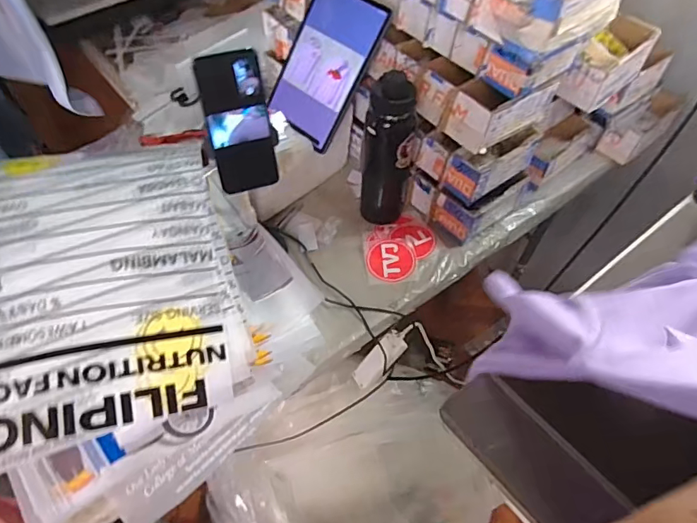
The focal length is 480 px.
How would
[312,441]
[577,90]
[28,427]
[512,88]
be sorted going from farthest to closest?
[312,441], [577,90], [512,88], [28,427]

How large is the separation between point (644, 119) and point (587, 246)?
31.0 centimetres

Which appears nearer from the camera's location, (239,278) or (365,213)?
(239,278)

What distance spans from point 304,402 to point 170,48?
0.996 m

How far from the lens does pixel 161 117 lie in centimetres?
110.8

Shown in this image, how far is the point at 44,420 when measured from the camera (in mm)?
450

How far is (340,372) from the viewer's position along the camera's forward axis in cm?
115.2

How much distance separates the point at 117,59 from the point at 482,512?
1.479 metres

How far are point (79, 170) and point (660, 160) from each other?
109.5 cm

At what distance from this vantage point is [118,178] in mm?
558

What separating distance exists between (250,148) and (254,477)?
0.711m

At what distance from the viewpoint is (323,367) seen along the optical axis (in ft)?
2.356

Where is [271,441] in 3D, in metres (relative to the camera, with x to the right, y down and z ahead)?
(-0.171, 0.398, 1.030)

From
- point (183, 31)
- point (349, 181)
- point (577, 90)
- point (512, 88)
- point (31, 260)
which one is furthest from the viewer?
point (183, 31)

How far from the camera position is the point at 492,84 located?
0.731m

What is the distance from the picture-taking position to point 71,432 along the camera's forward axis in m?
0.450

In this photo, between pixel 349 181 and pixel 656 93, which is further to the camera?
pixel 656 93

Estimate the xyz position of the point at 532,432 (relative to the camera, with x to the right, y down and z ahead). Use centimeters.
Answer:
(21.3, 20.1, 55.5)

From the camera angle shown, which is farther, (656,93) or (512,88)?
(656,93)

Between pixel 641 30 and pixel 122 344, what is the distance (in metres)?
0.958

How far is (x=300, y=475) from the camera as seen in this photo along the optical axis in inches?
41.00

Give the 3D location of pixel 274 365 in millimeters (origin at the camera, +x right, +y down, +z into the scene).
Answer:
(-110, 155, 696)

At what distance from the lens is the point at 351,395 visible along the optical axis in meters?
1.070
